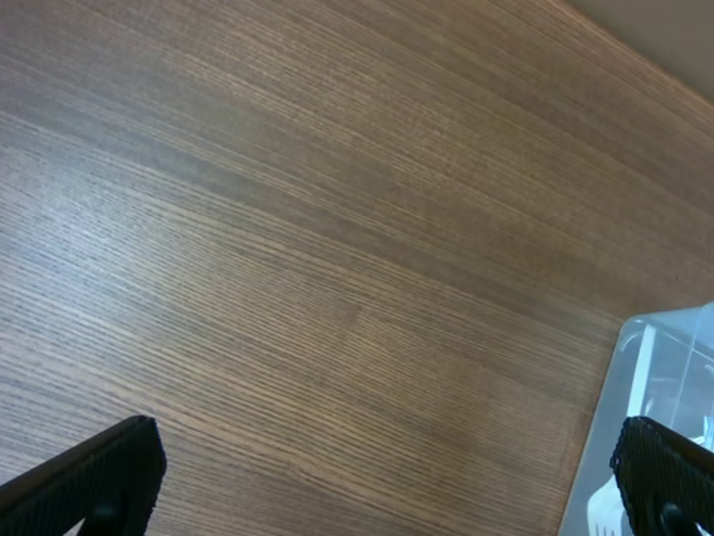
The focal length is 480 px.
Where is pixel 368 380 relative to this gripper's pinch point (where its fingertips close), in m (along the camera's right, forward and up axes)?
(0.001, 0.184, -0.031)

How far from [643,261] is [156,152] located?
0.329 m

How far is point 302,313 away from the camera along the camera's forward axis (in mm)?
277

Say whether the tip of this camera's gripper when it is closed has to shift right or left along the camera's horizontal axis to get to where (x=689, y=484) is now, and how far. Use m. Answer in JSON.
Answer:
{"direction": "right", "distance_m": 0.044}

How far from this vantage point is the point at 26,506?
0.065 meters

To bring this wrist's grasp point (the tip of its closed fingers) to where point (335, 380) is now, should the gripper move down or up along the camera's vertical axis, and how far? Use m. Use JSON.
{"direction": "down", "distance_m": 0.030}

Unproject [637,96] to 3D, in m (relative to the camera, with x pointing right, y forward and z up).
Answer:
(0.217, 0.357, 0.133)

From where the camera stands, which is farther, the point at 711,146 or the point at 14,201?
the point at 711,146

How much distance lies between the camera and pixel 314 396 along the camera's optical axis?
0.891 ft

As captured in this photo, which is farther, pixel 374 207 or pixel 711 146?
pixel 711 146

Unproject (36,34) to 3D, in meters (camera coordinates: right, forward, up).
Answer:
(-0.170, 0.269, 0.124)

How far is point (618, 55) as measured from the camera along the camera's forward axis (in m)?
0.358

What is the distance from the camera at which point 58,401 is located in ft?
0.803

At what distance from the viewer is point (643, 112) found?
35.5cm

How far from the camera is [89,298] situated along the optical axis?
0.836ft

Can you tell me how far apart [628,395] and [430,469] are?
0.491 ft

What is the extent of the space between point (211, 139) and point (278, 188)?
4.6 cm

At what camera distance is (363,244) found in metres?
0.291

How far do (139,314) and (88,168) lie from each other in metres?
0.082

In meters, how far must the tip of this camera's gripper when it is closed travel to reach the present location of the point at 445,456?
0.208

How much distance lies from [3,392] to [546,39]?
39.6cm

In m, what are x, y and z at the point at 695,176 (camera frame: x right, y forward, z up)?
(0.267, 0.358, 0.072)

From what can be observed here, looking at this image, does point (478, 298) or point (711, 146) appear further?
point (711, 146)

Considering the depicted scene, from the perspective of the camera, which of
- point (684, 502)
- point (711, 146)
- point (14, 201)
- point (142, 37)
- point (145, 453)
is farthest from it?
point (711, 146)

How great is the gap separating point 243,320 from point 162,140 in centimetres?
10.9

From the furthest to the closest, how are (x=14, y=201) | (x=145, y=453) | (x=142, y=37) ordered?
(x=142, y=37) → (x=14, y=201) → (x=145, y=453)

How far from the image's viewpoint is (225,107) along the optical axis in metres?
0.285
